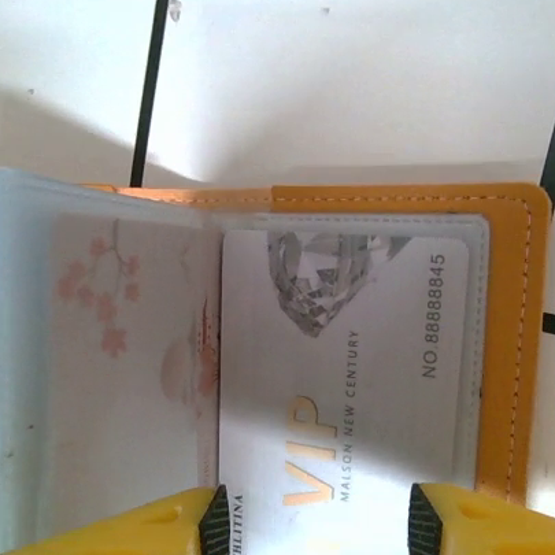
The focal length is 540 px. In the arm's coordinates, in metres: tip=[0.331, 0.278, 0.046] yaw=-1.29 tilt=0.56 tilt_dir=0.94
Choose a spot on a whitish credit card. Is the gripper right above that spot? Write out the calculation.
Whitish credit card: pixel (341, 391)
Where the gripper would land: (363, 466)
Gap right in the picture: about -0.004 m
Gap up in the picture: about 0.017 m
Picture right, in the arm's axes = (cos(yaw), sin(yaw)) = (cos(-1.29), sin(-1.29)) = (0.277, -0.961)
Picture up, in the arm's axes = (-sin(yaw), cos(yaw)) = (0.961, 0.277)
Move = gap right * picture right + gap up * picture up = -0.004 * (0.277, -0.961) + 0.017 * (0.961, 0.277) = (0.015, 0.009) m
Goal = tip + move = (0.331, 0.278) + (0.015, 0.009) = (0.346, 0.287) m
Distance to move = sqrt(0.015^2 + 0.009^2) = 0.017 m
Lined up (within 0.02 m)? 0.017 < 0.02, so yes
